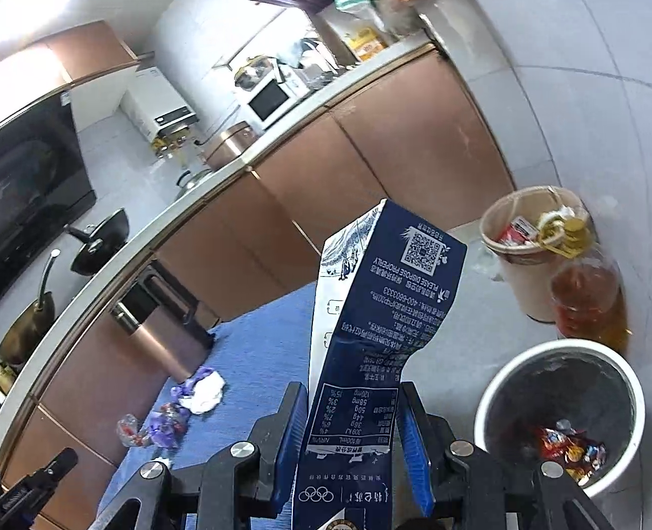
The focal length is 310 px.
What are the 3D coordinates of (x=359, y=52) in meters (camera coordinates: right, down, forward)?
(0.134, -1.048, 1.243)

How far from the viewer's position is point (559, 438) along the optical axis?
35.1 centimetres

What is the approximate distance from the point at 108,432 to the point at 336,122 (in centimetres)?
120.2

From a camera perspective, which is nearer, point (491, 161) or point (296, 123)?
point (491, 161)

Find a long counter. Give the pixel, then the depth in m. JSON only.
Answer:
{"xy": [235, 164], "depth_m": 1.227}

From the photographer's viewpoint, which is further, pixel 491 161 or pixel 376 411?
pixel 491 161

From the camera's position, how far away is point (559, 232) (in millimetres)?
433

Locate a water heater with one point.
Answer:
(160, 113)

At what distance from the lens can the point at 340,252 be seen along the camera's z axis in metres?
0.111

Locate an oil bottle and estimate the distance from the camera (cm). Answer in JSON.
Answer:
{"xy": [592, 294], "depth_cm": 41.2}

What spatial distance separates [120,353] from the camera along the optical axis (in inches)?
26.63

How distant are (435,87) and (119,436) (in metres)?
1.222

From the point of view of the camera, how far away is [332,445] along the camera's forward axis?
0.290ft

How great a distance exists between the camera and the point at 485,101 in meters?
0.682

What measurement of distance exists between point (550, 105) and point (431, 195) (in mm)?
647

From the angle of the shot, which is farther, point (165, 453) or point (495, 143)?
point (495, 143)

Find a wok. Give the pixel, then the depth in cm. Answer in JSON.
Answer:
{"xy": [100, 244], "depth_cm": 89.6}

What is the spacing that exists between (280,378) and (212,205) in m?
0.880

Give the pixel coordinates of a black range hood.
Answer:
[14,204]

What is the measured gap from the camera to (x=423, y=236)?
0.097 meters

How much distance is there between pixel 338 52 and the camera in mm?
1295

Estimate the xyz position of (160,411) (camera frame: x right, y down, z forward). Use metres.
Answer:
(-0.312, 0.254, 0.463)
